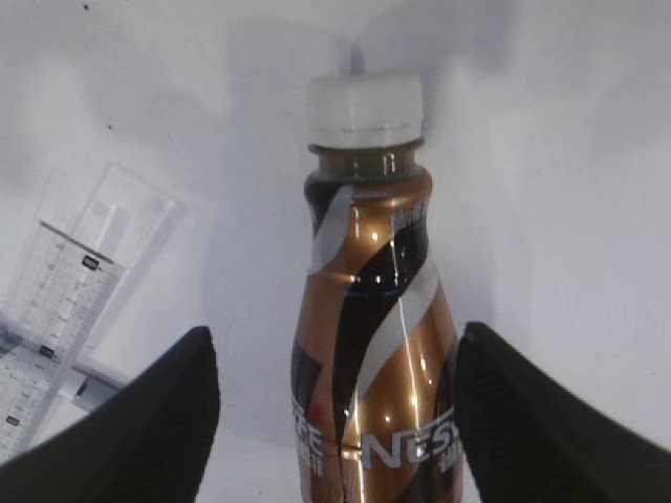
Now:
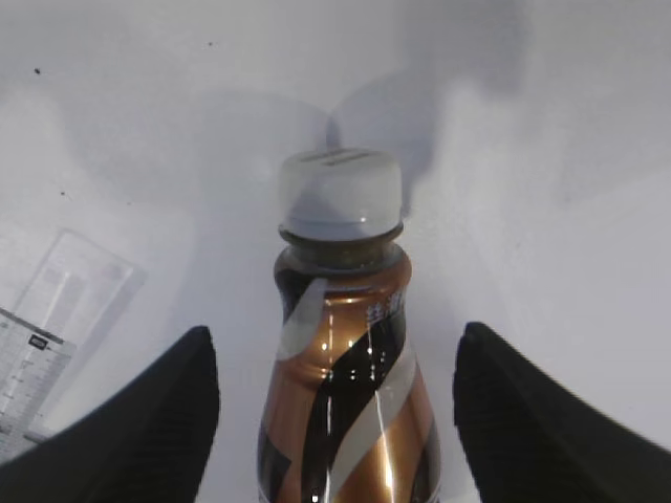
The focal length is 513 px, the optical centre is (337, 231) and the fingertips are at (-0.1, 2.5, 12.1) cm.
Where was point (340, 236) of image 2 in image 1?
[365, 143]
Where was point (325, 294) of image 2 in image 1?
[351, 201]
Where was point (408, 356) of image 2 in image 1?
[430, 269]
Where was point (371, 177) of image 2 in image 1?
[394, 85]
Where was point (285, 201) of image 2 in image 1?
[313, 116]
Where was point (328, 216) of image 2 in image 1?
[354, 123]
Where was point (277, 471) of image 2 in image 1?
[310, 377]
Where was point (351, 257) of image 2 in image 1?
[375, 165]
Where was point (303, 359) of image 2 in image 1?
[333, 266]
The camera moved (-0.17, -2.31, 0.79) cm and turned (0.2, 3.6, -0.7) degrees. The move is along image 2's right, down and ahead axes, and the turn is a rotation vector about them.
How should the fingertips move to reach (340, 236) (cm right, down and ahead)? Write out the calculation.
In image 1: (365, 143)
Lens distortion: small
Without the rotation = (365, 143) rotated by (-0.2, -3.6, 0.7) degrees = (334, 145)
Shift in y = 145 − 236 = -91 px
Pixels from centre = 145 − 231 = -86 px
Depth = (focal length × move down − pixels from centre × move ahead) ÷ shift = (513 × (-2.31) − (-86) × 0.79) ÷ (-91) = (-1185.03 − (-67.94)) ÷ (-91) = -1117.09 ÷ (-91) = 12.3 cm
Right of the camera = (x − centre x) × depth ÷ focal length = (340 − 337) × 12.3 ÷ 513 = 0.1 cm
Down from the camera = (y − centre y) × depth ÷ focal length = (236 − 231) × 12.3 ÷ 513 = 0.1 cm
From the fingertips = (right, down, depth) − fingertips = (0.1, 0.1, 12.3) − (-0.1, 2.5, 12.1) = (0.2, -2.4, 0.2) cm
Between the fingers? no
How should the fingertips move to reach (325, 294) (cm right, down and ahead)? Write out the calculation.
In image 1: (351, 201)
Lens distortion: small
Without the rotation = (351, 201) rotated by (-0.2, -3.6, 0.7) degrees = (319, 203)
Shift in y = 203 − 294 = -91 px
Pixels from centre = 203 − 231 = -28 px
Depth = (focal length × move down − pixels from centre × move ahead) ÷ shift = (513 × (-2.31) − (-28) × 0.79) ÷ (-91) = (-1185.03 − (-22.12)) ÷ (-91) = -1162.91 ÷ (-91) = 12.8 cm
Right of the camera = (x − centre x) × depth ÷ focal length = (325 − 337) × 12.8 ÷ 513 = -0.3 cm
Down from the camera = (y − centre y) × depth ÷ focal length = (294 − 231) × 12.8 ÷ 513 = 1.6 cm
From the fingertips = (right, down, depth) − fingertips = (-0.3, 1.6, 12.8) − (-0.1, 2.5, 12.1) = (-0.2, -0.9, 0.7) cm
Between the fingers? maybe
